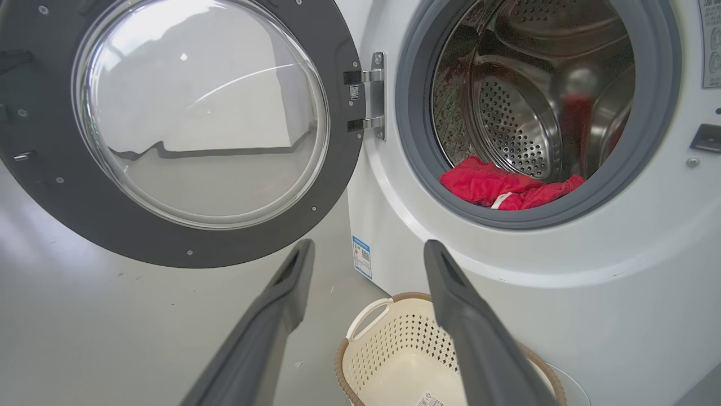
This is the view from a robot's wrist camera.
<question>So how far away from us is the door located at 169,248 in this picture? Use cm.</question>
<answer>37.1 centimetres.</answer>
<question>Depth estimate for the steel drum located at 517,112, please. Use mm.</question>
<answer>629 millimetres.</answer>
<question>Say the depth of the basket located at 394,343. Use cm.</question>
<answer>51.1 centimetres.</answer>
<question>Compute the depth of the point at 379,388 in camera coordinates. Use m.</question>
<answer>0.470 metres.</answer>
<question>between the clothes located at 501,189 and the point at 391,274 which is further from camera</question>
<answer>The point at 391,274.</answer>
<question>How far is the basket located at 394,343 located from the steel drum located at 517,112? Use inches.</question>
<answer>22.5 inches.</answer>
